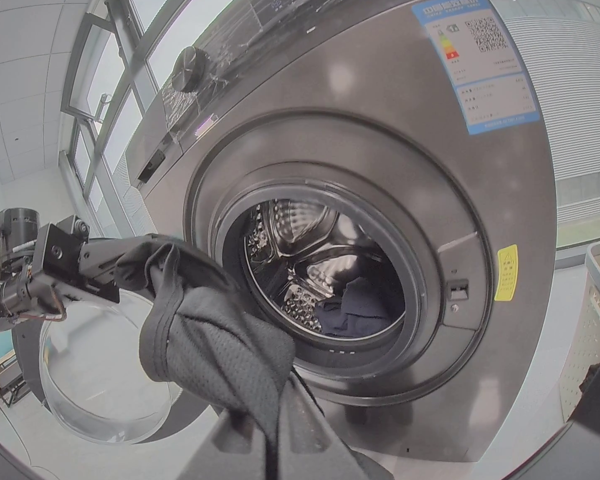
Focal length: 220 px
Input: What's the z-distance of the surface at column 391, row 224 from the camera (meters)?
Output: I'd say 0.197 meters.
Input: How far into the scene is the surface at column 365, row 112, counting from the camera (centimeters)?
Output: The surface at column 365, row 112 sits about 16.6 centimeters away.
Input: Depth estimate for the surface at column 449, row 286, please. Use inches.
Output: It's about 7.5 inches away.
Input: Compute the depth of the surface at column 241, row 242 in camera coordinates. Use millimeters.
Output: The depth is 378 millimeters.
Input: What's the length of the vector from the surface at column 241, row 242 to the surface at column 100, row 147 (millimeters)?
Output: About 2763 millimeters, straight-line.
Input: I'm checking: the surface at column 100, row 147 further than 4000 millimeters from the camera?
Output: no
